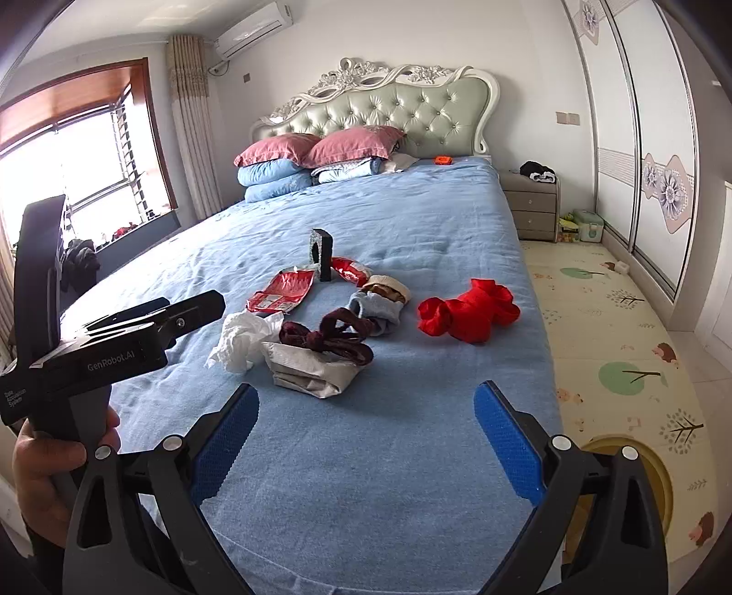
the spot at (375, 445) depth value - 0.17 m.
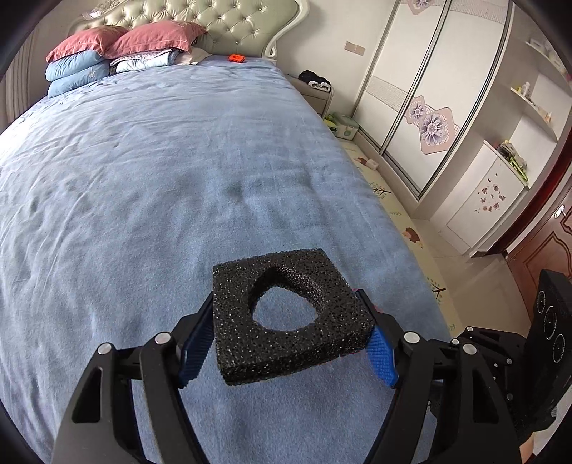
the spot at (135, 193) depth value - 0.21 m.
